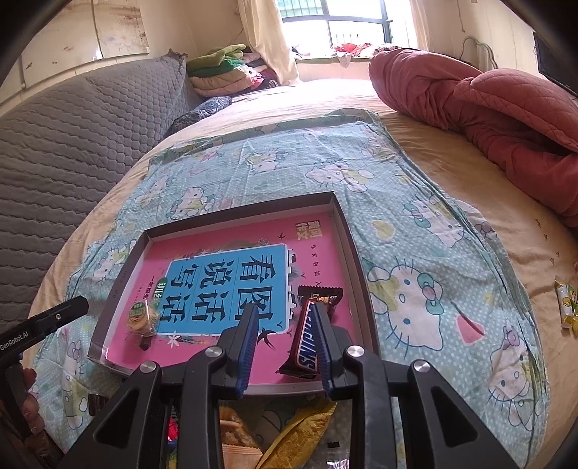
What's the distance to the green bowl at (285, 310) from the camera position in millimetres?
green bowl not found
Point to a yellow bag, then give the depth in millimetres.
(300, 433), 111mm
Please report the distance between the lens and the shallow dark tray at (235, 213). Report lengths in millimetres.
297mm
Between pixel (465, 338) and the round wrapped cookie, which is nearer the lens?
pixel (465, 338)
